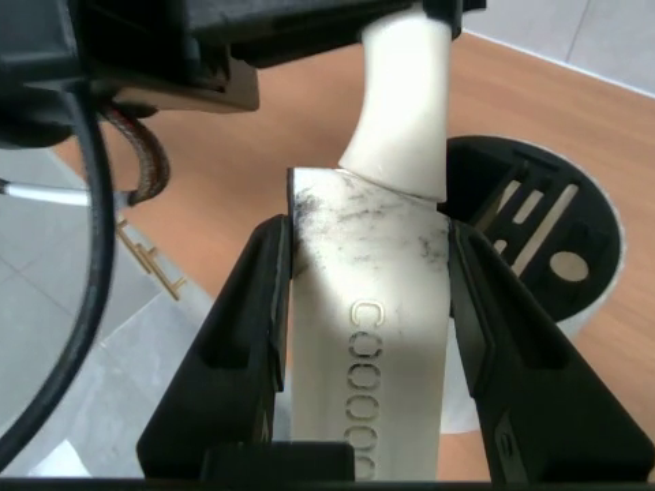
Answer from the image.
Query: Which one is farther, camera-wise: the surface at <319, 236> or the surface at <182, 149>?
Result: In terms of distance to the camera, between the surface at <319, 236> and the surface at <182, 149> the larger belongs to the surface at <182, 149>.
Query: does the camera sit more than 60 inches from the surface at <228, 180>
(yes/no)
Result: No
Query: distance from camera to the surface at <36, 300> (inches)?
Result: The range from the camera to the surface at <36, 300> is 42.3 inches.
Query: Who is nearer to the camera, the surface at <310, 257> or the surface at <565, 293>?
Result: Looking at the surface at <310, 257> and the surface at <565, 293>, the camera sits closer to the surface at <310, 257>.
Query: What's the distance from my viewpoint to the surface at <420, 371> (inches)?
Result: Looking through the camera, the surface at <420, 371> is about 5.4 inches away.
